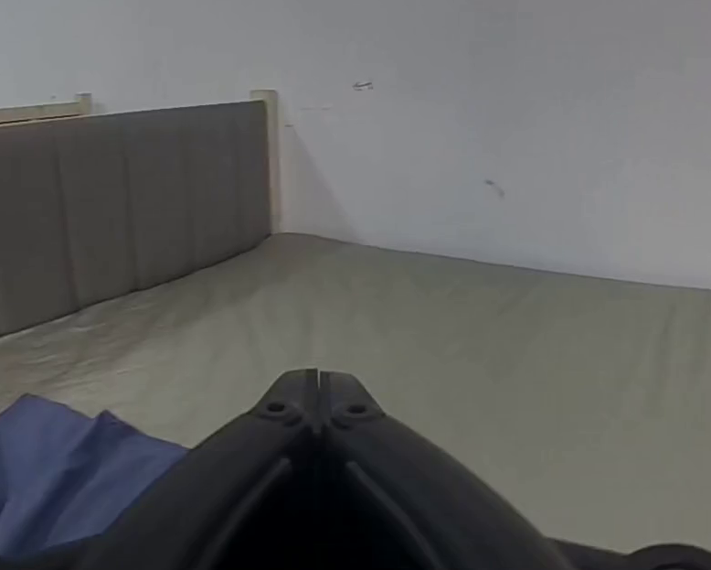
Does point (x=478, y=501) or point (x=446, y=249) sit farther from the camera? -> Point (x=446, y=249).
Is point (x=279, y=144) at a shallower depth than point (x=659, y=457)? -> No.
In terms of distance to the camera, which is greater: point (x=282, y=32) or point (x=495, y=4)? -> Point (x=282, y=32).
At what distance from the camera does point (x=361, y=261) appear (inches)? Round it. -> 47 inches.
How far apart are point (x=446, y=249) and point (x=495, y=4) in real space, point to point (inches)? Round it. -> 23 inches.
